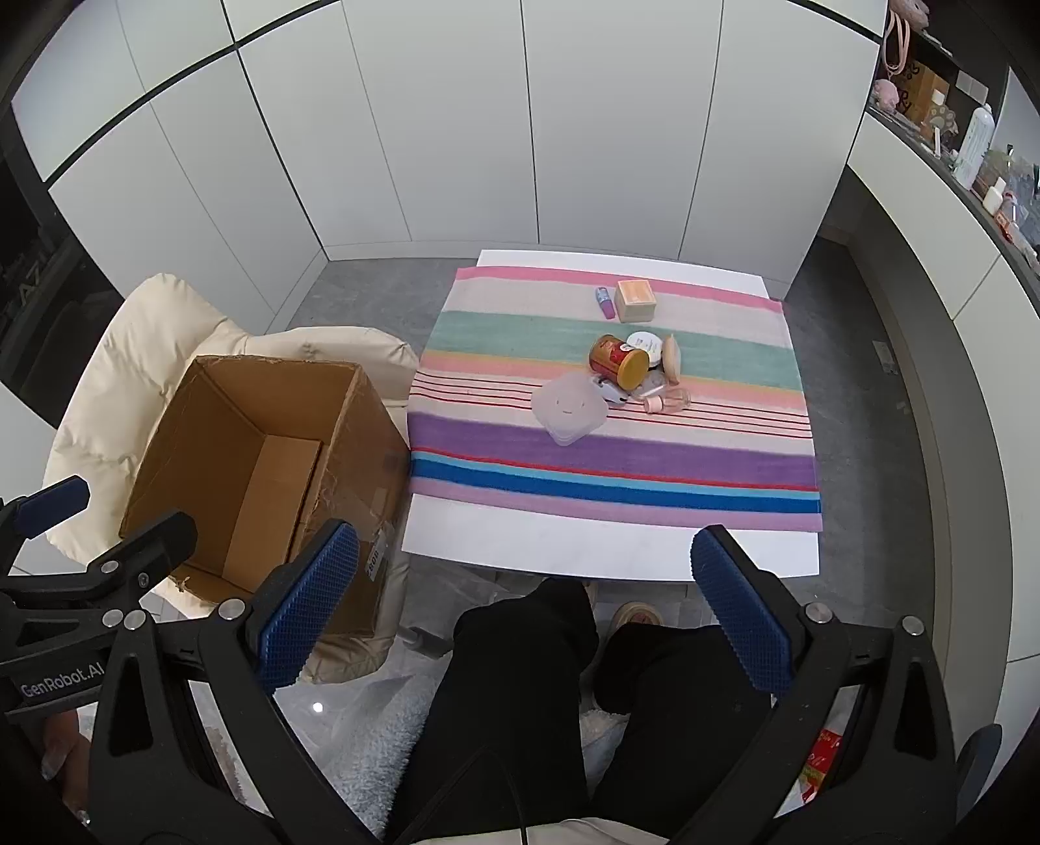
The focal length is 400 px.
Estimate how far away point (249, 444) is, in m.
0.554
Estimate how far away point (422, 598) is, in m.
0.828
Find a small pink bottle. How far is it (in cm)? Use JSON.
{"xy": [667, 403], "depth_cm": 51.9}
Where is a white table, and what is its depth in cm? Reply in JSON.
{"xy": [585, 546], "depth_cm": 44.9}
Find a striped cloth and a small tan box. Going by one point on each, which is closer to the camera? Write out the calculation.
Striped cloth: at (611, 455), depth ≈ 50.0 cm
Small tan box: at (636, 301), depth ≈ 56.7 cm
Comparison: 50.0 < 56.7
Answer: striped cloth
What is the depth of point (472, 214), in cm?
120.4
